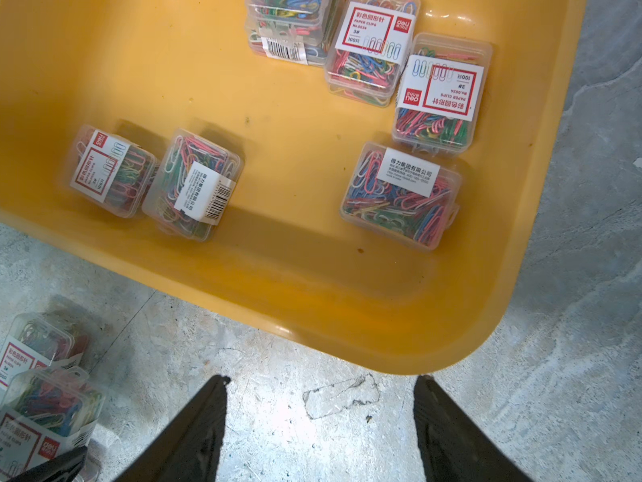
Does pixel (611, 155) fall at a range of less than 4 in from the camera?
nope

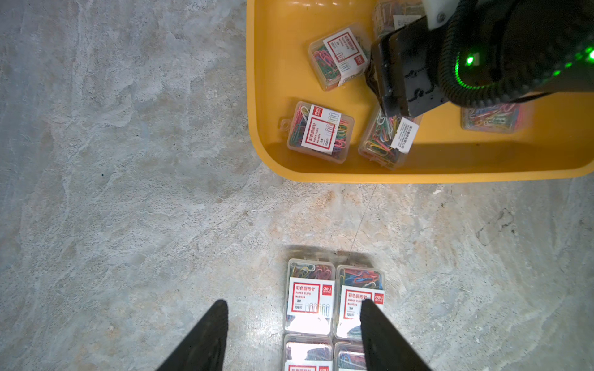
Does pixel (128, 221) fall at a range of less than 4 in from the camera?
nope

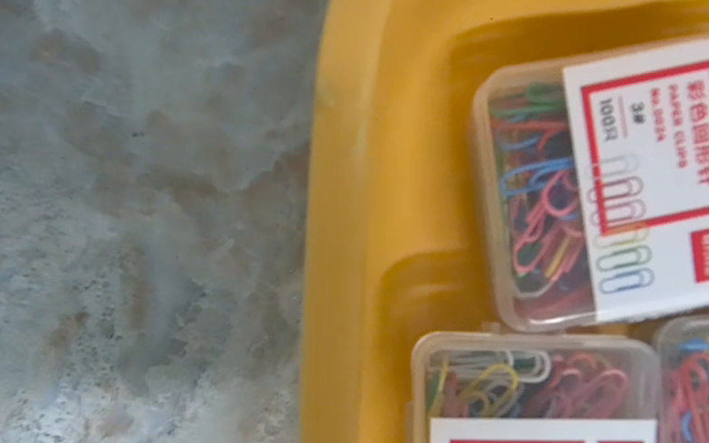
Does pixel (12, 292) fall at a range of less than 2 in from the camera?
nope

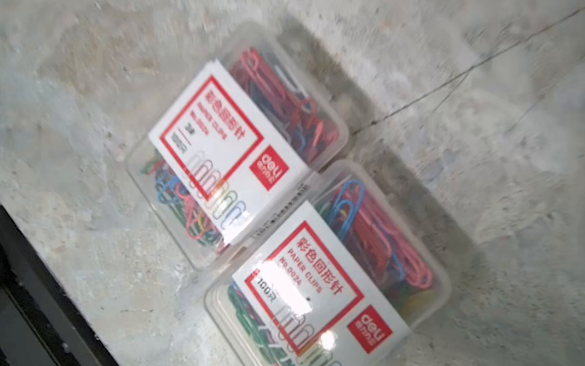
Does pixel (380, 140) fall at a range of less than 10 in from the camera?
yep

